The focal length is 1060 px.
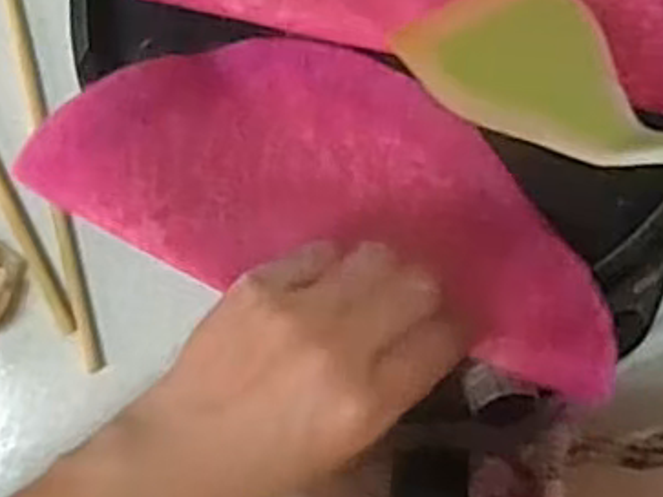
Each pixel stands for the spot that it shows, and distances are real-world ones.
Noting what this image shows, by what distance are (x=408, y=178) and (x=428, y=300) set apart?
10.9cm

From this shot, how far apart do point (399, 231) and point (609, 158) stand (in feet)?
0.367

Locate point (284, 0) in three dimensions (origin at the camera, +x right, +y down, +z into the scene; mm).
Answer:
(-21, -111, 465)

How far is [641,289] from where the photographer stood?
1.580ft

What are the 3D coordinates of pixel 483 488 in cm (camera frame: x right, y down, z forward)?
(6.1, 9.6, 46.0)

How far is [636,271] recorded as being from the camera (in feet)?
1.557

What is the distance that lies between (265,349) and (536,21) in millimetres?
167

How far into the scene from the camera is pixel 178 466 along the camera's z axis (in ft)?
1.239

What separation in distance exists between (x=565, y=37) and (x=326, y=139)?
0.382 ft

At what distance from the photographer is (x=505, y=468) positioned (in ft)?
1.558

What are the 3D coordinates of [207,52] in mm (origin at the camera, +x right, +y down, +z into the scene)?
(-56, -88, 467)

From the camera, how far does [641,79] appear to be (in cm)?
47.8

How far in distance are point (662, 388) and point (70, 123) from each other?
1.058 m

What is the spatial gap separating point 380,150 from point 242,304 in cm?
13.1

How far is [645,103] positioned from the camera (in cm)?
47.8

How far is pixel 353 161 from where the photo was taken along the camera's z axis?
1.567 feet

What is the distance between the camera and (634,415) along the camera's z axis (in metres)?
1.346

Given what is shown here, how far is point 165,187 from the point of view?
45.2 centimetres
